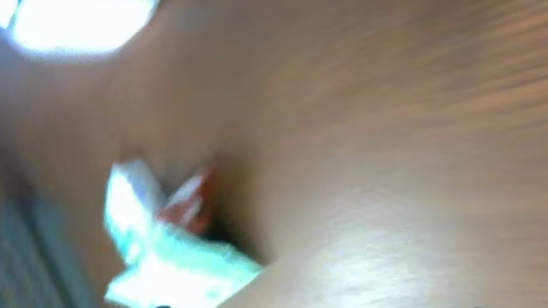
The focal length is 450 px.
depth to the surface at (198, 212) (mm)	318
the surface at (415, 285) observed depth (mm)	210
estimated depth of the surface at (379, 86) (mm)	190
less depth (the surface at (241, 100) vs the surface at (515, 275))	surface at (515, 275)
